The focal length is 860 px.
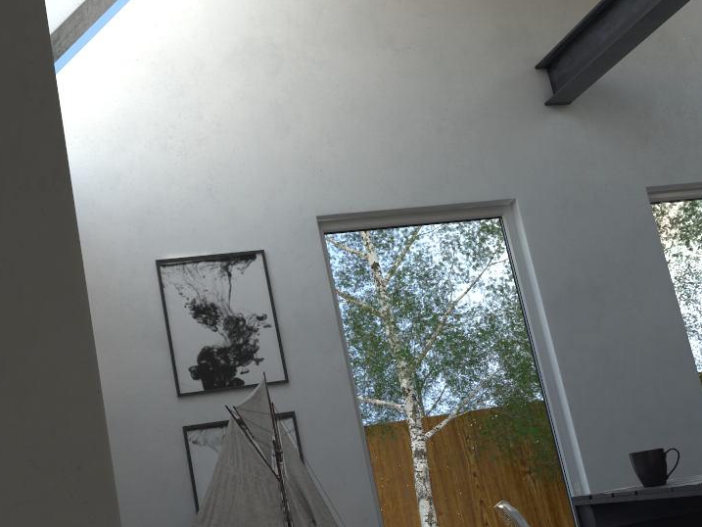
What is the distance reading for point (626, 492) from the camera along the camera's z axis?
8.85 ft

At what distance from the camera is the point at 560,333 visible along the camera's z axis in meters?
4.03

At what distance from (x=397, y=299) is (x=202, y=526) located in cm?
152

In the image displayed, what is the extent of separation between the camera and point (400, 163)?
404 cm

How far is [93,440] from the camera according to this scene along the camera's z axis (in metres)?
1.50

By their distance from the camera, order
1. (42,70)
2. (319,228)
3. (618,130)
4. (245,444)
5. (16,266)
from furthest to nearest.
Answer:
1. (618,130)
2. (319,228)
3. (245,444)
4. (42,70)
5. (16,266)

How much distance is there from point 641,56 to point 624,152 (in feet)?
1.85

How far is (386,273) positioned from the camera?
155 inches

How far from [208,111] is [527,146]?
1528mm

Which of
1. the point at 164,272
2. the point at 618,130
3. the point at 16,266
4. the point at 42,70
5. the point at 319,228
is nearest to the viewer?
the point at 16,266

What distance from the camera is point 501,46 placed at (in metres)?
4.43

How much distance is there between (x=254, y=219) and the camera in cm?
372

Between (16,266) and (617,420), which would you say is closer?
(16,266)

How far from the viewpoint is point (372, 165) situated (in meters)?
3.99

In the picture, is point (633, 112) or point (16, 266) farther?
point (633, 112)

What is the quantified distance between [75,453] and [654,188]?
3.65 m

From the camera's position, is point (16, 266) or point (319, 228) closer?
point (16, 266)

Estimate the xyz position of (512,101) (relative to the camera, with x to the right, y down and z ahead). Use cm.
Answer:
(76, -76, 435)

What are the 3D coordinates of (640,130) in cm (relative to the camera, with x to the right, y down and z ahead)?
(140, -63, 454)

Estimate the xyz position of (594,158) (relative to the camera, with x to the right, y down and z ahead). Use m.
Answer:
(1.15, -0.49, 4.40)

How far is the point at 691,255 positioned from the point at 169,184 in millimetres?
2568

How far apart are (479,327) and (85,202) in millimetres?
1833

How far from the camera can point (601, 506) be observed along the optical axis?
2.89 m
